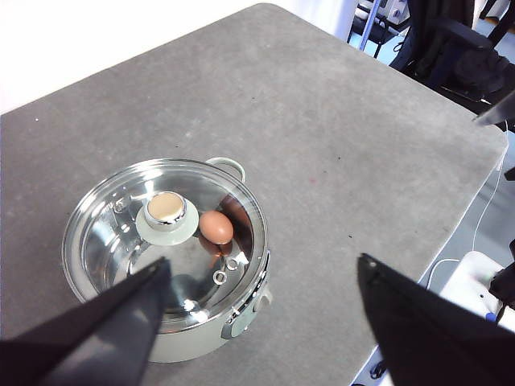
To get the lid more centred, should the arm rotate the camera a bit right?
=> No
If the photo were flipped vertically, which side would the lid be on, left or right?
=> Left
